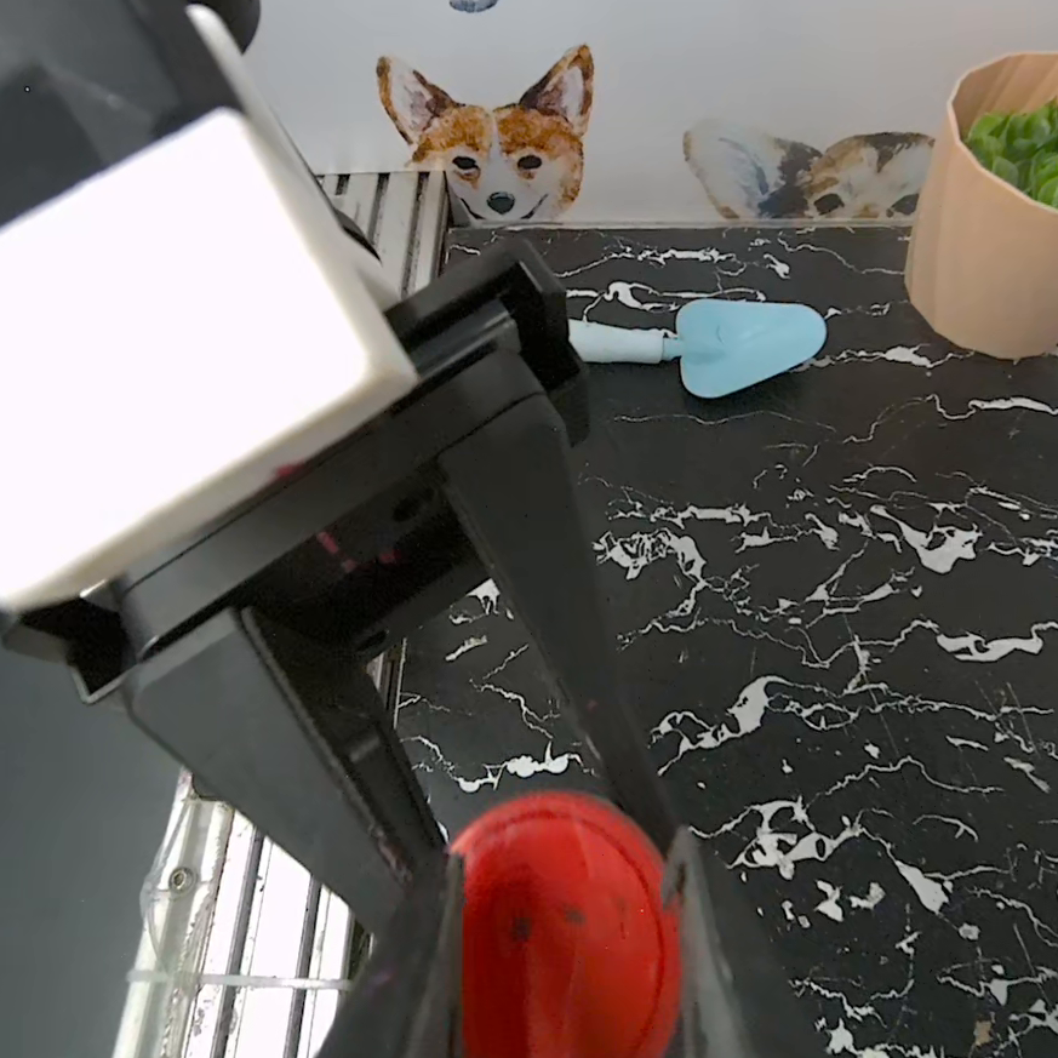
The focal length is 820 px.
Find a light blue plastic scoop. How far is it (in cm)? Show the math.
Pixel: (730, 344)
Edge pixels: (626, 362), (826, 328)
Size in the image = √((826 - 626)² + (362 - 328)²) = 203 px
Actual size ≈ 12.1 cm
Distance = focal length · actual size / size in the image = 820 · 12.1 / 203 = 48.9 cm
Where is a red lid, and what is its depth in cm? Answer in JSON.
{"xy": [568, 930], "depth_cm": 9.3}
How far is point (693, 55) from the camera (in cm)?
52.9
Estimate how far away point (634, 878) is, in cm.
9.6
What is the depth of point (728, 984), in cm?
7.7
